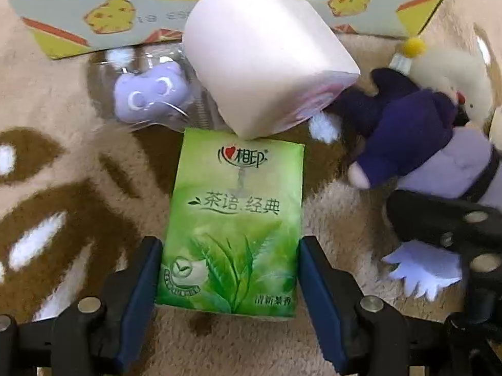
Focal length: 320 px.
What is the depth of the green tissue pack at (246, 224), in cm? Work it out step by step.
Real size: about 4.8 cm
Edge pixels: (169, 217), (301, 230)
Size in pixels = sqrt((301 - 169)^2 + (230 - 217)^2) = 133 px
Depth = focal length * real size / size in pixels = 320 * 4.8 / 133 = 11.5 cm
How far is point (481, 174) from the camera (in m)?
0.097
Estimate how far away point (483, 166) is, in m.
0.098
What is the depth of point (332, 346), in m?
0.068
